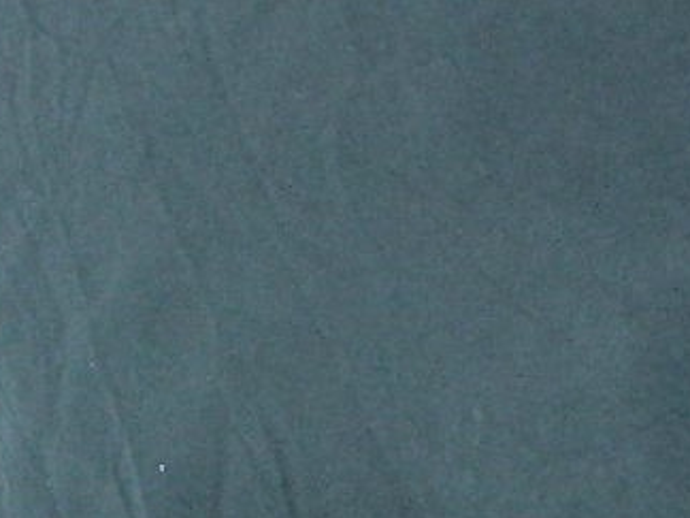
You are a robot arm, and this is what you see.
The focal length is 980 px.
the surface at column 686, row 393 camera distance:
21.2 centimeters
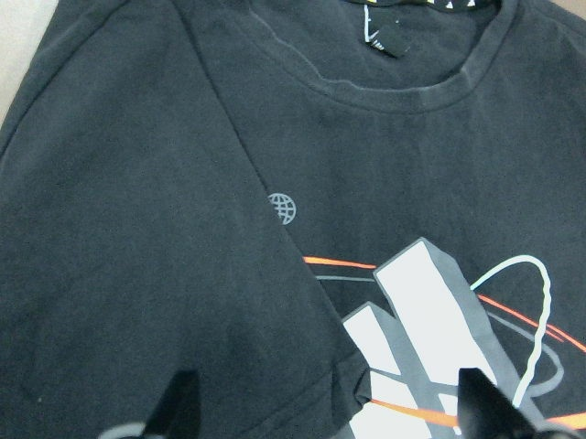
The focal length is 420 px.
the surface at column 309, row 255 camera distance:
22.1 centimeters
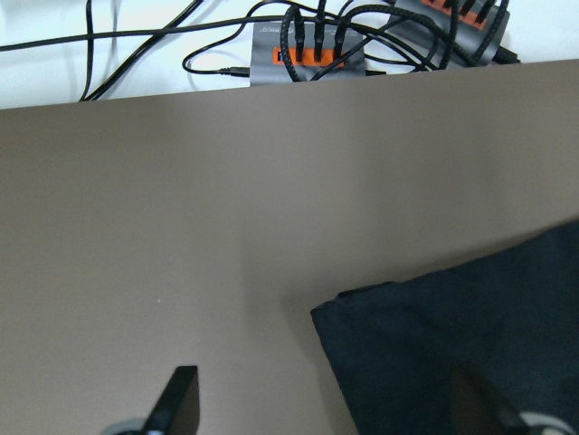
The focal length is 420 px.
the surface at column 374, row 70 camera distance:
36.0 centimeters
